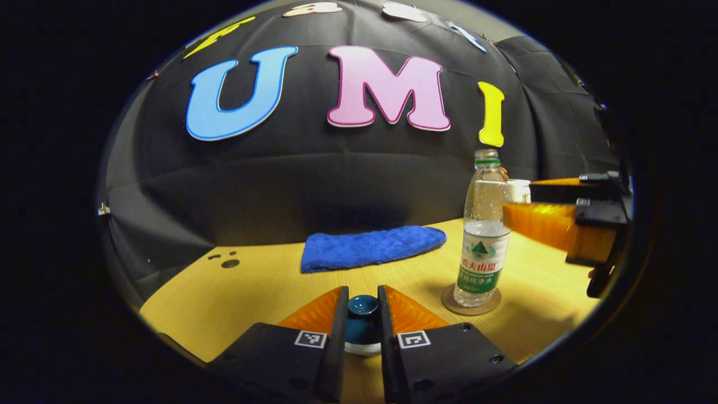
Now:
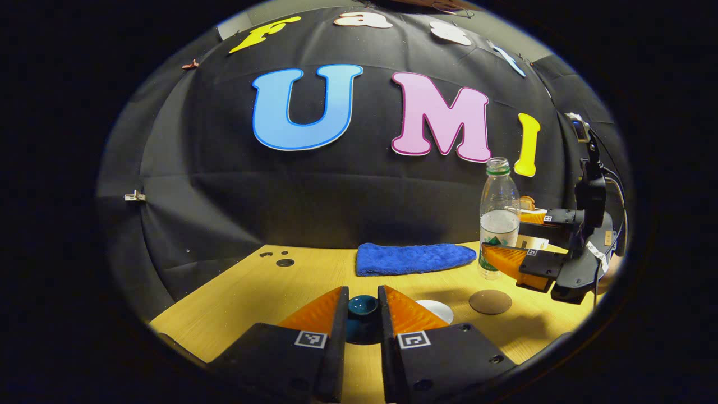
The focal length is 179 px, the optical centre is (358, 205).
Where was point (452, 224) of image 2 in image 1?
[412, 202]
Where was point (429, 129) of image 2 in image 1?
[371, 97]
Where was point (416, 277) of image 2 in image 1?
[373, 270]
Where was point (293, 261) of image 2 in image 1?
[238, 262]
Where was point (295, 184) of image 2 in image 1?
[229, 175]
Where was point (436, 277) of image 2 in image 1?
[398, 268]
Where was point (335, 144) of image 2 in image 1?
[265, 125]
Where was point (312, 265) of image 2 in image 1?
[257, 264]
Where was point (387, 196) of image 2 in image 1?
[329, 177]
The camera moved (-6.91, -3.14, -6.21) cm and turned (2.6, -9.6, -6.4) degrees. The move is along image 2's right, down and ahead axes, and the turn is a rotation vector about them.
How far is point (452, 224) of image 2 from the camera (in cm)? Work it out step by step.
Match in image 1: (412, 202)
Lens distortion: too large to triangulate
Estimated depth ≈ 51.7 cm
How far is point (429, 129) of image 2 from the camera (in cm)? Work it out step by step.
Match in image 1: (371, 97)
Lens distortion: too large to triangulate
Estimated depth ≈ 41.5 cm
